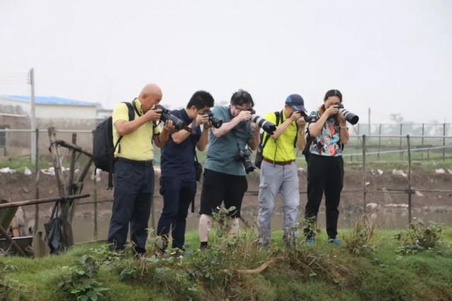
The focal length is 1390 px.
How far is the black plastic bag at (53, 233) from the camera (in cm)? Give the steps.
Edge pixels: (52, 218), (56, 253)
Real size ≈ 36.8 cm
Apparent size = √((56 - 52)² + (253 - 218)²) = 35 px
Depth = focal length · real size / apparent size = 1390 · 36.8 / 35 = 1461.5 cm
